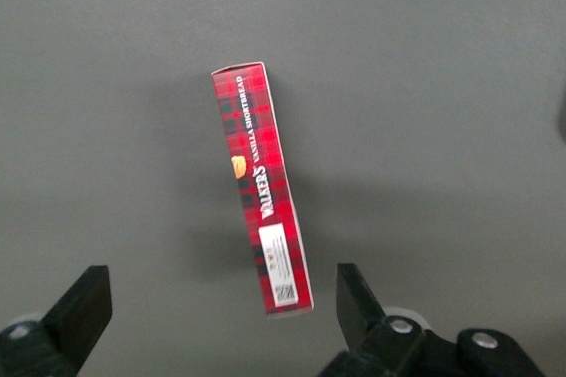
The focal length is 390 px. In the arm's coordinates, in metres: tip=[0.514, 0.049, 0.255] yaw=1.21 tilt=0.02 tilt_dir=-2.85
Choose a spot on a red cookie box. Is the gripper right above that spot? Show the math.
Red cookie box: at (261, 189)
Spot straight below the gripper: (235, 180)
Offset right in the picture ≈ 0.020 m
Offset up in the picture ≈ -0.007 m
Picture right, in the arm's axes = (cos(yaw), sin(yaw)) = (cos(1.21), sin(1.21)) = (0.353, 0.936)
Picture up, in the arm's axes = (-sin(yaw), cos(yaw)) = (-0.936, 0.353)
Move = offset right × picture right + offset up × picture up = 0.020 × (0.353, 0.936) + (-0.007) × (-0.936, 0.353) = (0.014, 0.016) m
Target = tip + move = (0.514, 0.049) + (0.014, 0.016) = (0.528, 0.065) m
Length of the move = √(0.014² + 0.016²) = 0.021 m
Lined up (within 0.02 m)? 0.021 ≥ 0.02, so no
